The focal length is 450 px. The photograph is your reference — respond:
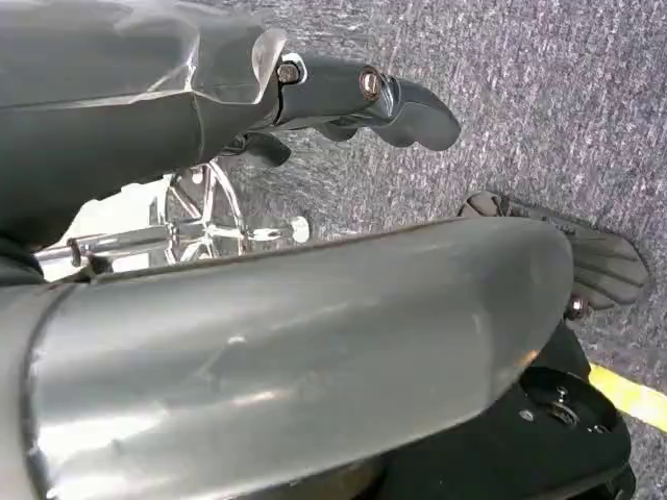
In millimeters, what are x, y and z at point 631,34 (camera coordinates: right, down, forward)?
(326, -236, 488)

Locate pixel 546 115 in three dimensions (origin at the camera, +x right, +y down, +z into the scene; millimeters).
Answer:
(265, -168, 557)

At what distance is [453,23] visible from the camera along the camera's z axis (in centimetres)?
61.1

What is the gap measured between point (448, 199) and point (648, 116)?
0.846ft

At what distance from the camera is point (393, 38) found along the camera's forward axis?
2.204ft

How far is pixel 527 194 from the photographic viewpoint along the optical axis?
0.588 metres

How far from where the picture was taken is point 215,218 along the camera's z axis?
3.154ft

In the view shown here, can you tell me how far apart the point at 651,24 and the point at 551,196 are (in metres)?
0.206

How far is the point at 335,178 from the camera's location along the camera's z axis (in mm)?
786

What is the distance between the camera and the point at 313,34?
0.762 metres

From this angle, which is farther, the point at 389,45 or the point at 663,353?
the point at 389,45

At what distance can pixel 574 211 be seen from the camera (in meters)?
0.556

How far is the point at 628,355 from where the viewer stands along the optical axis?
54.5cm

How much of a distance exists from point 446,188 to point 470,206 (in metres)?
0.052

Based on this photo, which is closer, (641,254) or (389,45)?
(641,254)

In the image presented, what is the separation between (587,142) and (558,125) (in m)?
0.040

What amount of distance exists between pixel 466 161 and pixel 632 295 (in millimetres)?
265

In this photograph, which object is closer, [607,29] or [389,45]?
[607,29]

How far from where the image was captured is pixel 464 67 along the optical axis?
613 millimetres

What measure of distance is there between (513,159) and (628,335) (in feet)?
0.852

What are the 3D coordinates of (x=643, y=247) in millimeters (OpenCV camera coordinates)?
(359, -3, 516)
